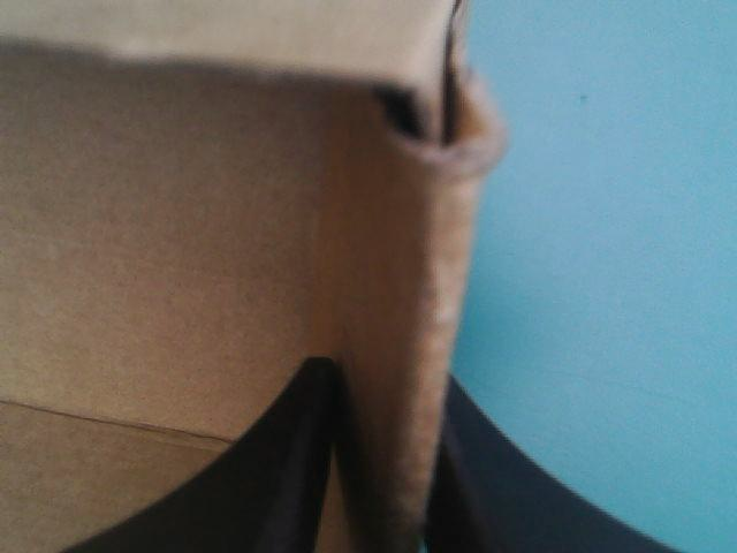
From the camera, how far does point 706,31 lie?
0.210 meters

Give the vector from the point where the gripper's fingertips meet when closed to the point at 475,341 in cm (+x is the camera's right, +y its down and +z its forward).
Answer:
(4.0, 0.3, 9.8)

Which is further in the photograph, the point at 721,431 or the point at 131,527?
the point at 721,431

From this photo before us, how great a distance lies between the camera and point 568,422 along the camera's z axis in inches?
8.55

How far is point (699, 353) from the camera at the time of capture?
212 mm

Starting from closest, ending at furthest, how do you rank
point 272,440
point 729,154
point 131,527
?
point 131,527
point 272,440
point 729,154

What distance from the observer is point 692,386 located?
213 millimetres

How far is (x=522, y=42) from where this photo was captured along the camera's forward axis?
0.710ft

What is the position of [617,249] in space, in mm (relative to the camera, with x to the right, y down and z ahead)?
(94, 0, 214)

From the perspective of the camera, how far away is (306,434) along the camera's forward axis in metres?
0.088

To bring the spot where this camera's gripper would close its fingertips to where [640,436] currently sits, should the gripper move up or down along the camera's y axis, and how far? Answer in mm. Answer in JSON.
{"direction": "down", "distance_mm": 38}

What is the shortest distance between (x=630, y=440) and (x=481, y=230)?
96 millimetres

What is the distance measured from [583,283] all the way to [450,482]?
15.3 centimetres

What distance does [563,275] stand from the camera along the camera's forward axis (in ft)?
0.710

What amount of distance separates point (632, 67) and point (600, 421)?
0.133 m

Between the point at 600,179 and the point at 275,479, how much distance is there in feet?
0.593

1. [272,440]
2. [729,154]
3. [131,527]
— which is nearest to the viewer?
[131,527]

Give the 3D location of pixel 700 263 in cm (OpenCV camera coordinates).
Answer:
(12.3, 0.5, 21.1)

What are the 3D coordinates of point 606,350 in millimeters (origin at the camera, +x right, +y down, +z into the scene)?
(90, 38, 215)

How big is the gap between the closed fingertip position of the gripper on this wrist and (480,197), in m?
0.113

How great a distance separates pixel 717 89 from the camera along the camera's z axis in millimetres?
210

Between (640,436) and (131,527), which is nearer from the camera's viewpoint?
(131,527)

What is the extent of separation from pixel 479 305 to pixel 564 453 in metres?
0.064

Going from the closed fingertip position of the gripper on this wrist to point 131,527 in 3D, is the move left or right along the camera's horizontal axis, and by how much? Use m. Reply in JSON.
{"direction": "left", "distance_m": 0.027}

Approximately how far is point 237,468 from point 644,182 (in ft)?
0.621

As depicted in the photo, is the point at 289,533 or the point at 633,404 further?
the point at 633,404

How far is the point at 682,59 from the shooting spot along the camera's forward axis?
21.1 cm
